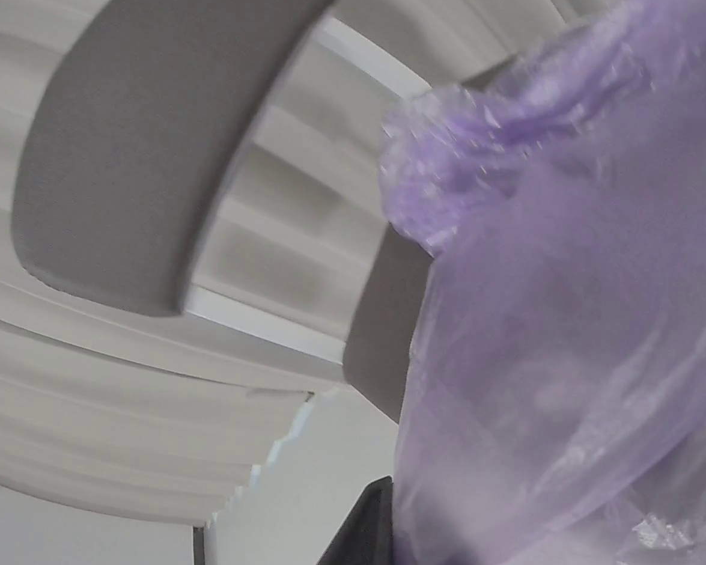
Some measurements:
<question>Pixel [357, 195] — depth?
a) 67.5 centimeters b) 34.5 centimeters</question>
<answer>a</answer>
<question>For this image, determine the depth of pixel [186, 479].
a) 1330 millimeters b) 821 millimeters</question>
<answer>a</answer>
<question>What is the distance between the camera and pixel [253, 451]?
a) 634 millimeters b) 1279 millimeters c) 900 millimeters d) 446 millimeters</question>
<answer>b</answer>
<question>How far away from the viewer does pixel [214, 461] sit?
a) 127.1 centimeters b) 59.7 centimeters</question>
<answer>a</answer>
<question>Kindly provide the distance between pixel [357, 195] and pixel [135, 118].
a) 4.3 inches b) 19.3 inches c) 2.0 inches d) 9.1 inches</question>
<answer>b</answer>
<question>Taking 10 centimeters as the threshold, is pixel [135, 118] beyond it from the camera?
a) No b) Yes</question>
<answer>b</answer>
